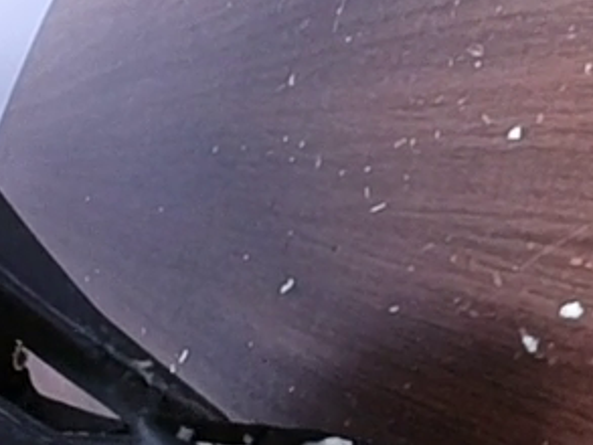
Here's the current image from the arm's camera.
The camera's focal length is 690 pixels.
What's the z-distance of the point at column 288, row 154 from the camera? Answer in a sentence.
Measured from the camera, the point at column 288, row 154 is 20.0 centimeters away.
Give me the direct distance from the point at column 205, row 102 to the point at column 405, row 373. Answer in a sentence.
The 3D distance between the point at column 205, row 102 and the point at column 405, row 373 comes to 15.2 centimeters.
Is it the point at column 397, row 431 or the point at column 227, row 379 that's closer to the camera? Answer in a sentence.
Looking at the point at column 397, row 431 and the point at column 227, row 379, the camera sits closer to the point at column 397, row 431.
